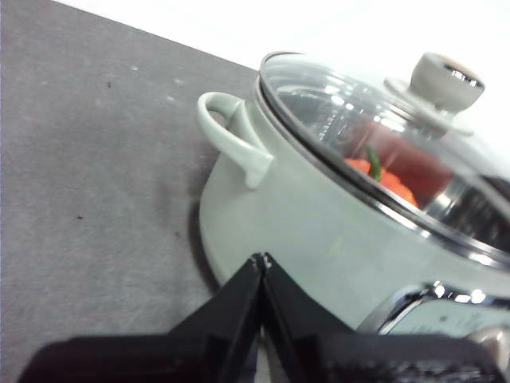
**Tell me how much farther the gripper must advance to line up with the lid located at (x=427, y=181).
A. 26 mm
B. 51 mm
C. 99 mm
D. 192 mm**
D

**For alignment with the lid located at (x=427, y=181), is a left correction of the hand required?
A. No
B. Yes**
A

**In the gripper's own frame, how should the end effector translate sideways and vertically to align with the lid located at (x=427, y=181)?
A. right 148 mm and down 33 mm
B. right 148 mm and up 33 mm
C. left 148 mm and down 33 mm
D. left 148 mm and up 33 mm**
A

